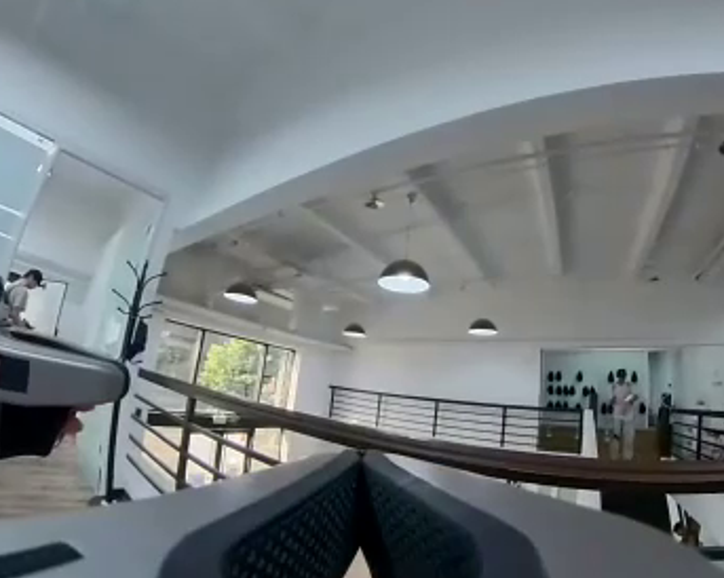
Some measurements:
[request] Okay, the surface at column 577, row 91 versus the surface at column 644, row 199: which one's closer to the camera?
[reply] surface at column 577, row 91
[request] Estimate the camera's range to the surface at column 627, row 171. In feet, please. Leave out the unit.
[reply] 9.8
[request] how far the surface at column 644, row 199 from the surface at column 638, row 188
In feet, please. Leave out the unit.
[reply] 0.9
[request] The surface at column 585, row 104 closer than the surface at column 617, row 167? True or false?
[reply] True.
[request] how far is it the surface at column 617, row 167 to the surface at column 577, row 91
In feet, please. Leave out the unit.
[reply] 10.2
